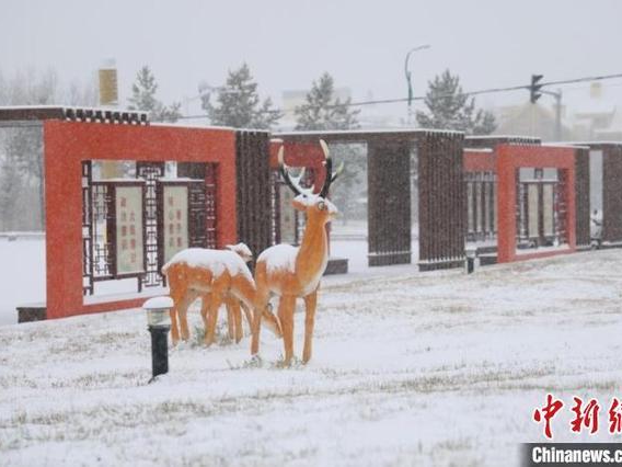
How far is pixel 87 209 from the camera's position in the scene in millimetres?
21933

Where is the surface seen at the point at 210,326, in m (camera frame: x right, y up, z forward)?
(-1.33, -1.23, 15.11)

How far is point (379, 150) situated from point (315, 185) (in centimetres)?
412

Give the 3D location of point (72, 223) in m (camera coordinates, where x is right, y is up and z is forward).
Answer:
(-4.14, 0.18, 19.70)

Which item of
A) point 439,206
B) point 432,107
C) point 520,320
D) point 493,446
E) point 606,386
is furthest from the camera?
point 432,107

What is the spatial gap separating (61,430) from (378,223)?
2671cm

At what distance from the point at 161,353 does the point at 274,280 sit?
1.99 meters

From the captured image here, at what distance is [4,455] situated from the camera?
793 cm

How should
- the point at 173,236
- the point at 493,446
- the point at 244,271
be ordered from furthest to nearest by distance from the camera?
the point at 173,236 → the point at 244,271 → the point at 493,446

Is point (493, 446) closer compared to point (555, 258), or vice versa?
point (493, 446)

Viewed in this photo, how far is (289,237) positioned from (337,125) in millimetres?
40539

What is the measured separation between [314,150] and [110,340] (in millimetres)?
15350

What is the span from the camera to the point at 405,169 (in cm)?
3585

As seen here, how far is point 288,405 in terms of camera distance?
9.51 meters

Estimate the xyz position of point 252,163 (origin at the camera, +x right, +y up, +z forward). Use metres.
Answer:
(-1.30, 1.55, 25.25)

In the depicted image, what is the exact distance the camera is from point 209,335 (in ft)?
49.8

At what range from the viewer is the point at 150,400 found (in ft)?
33.9

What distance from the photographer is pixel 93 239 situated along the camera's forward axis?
21.1 meters

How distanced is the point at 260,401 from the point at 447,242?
22166 mm

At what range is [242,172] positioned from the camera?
2494 cm

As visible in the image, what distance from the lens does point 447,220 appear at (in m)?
31.5

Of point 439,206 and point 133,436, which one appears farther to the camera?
point 439,206

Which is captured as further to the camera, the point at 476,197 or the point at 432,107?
the point at 432,107
